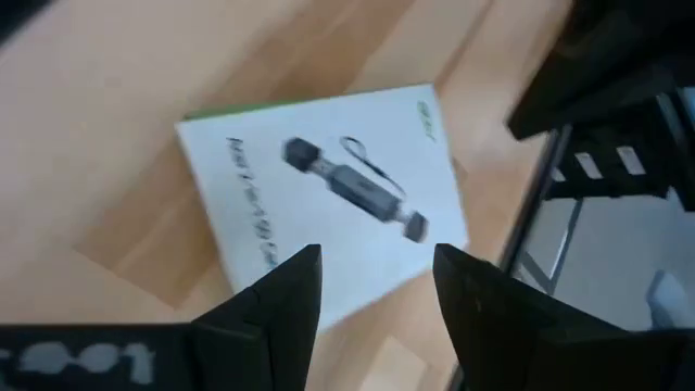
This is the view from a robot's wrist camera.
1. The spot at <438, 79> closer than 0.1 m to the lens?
no
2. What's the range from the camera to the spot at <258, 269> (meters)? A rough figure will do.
0.12 m
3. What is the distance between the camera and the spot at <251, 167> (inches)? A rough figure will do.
5 in
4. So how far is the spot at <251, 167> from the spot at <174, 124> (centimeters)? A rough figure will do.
3 cm
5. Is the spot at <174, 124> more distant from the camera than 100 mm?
yes
